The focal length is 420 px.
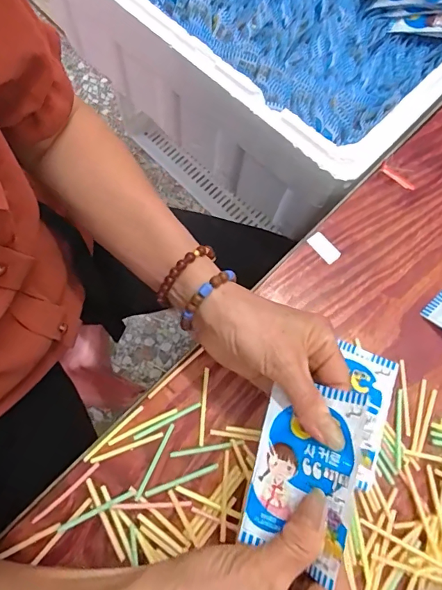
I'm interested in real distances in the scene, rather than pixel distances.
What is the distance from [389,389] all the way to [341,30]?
452mm

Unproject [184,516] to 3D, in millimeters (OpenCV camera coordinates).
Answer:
(-31, 168, 356)

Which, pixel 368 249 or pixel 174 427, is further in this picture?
pixel 368 249

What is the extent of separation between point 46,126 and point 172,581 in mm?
303

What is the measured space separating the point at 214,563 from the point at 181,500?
0.107 m

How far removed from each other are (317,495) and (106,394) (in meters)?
0.505

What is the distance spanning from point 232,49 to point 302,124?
0.148 metres

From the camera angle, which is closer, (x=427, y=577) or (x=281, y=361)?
(x=281, y=361)

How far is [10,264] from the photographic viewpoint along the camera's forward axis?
312 mm

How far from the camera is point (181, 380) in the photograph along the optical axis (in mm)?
381

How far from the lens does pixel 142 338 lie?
1.004m

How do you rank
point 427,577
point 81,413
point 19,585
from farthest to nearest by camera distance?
point 81,413 → point 427,577 → point 19,585

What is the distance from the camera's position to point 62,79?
293 mm

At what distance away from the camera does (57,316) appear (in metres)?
0.399

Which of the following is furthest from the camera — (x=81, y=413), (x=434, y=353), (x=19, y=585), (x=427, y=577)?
(x=81, y=413)

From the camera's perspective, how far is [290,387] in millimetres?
287

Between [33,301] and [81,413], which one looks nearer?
[33,301]

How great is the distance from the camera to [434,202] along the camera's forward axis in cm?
44.7

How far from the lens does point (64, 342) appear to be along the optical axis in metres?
0.468

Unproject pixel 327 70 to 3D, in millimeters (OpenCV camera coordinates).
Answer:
(138, -294, 515)

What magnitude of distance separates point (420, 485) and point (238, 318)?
222mm

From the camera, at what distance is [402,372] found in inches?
15.52

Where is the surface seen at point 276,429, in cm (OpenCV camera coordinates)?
(3.6, 8.7, 30.2)
